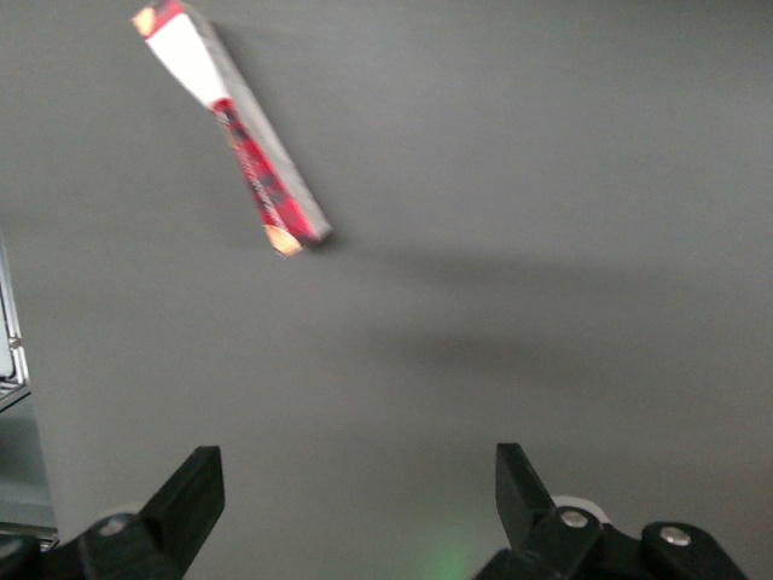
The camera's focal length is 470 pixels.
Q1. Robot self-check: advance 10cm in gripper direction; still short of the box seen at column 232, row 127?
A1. yes

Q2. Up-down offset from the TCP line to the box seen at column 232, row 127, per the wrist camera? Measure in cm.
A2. up by 15.6

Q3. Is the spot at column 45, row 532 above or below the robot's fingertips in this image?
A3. below

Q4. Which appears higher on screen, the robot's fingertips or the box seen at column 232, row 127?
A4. the box seen at column 232, row 127

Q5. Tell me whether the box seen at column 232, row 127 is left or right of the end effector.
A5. left

